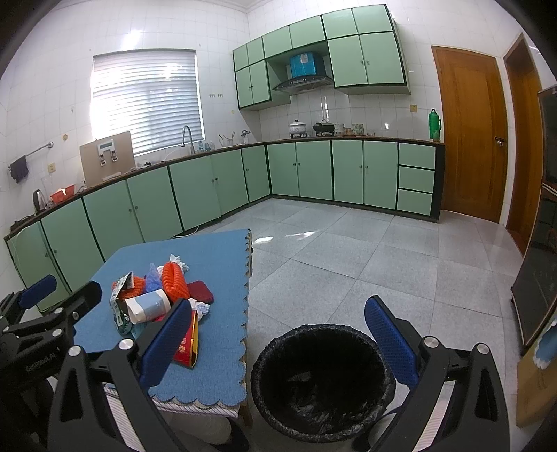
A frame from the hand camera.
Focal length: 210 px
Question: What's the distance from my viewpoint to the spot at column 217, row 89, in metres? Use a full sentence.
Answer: Seen from the camera, the spot at column 217, row 89 lies at a depth of 2.42 m.

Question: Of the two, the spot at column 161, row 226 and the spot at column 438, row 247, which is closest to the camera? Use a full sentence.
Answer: Between the spot at column 161, row 226 and the spot at column 438, row 247, the one that comes first in depth is the spot at column 438, row 247.

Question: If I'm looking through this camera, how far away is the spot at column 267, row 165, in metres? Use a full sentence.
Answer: The range from the camera to the spot at column 267, row 165 is 2.78 m.

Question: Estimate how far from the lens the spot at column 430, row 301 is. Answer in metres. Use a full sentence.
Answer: Relative to the camera, the spot at column 430, row 301 sits at a depth of 0.91 m.

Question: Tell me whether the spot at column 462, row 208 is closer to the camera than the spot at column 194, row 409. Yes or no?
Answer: No.

